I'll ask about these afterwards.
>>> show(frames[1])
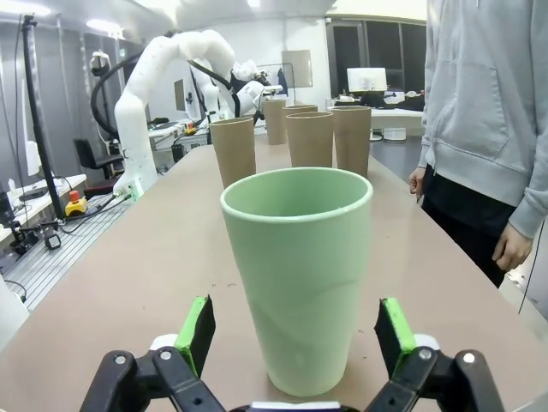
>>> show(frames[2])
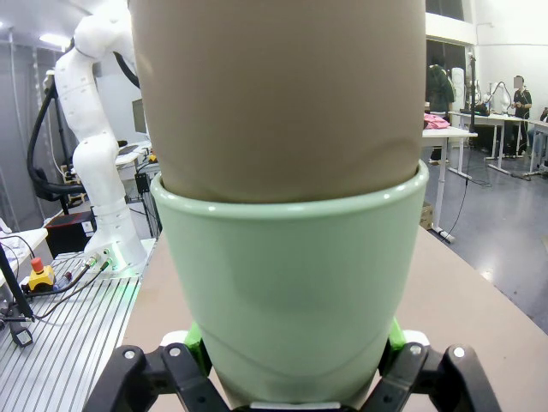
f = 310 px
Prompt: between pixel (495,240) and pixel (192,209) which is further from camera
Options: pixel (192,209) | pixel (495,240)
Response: pixel (495,240)

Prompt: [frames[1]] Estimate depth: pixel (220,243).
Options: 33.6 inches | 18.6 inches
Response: 18.6 inches

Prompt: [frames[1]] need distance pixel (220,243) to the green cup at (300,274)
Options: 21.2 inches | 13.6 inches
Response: 13.6 inches

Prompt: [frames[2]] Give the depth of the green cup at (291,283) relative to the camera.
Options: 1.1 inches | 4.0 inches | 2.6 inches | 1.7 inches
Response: 2.6 inches

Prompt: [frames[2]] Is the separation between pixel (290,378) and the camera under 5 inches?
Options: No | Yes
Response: Yes

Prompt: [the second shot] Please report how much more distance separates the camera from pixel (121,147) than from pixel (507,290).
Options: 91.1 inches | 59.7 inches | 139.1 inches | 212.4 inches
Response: 59.7 inches

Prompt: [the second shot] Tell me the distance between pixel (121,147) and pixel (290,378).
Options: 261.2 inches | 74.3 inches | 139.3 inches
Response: 139.3 inches

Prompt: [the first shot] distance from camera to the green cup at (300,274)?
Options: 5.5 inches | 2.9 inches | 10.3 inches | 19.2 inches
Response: 5.5 inches

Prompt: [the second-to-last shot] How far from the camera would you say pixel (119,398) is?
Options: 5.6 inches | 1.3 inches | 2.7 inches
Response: 2.7 inches

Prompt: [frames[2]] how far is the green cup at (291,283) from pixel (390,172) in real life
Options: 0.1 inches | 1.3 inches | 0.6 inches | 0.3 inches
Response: 1.3 inches

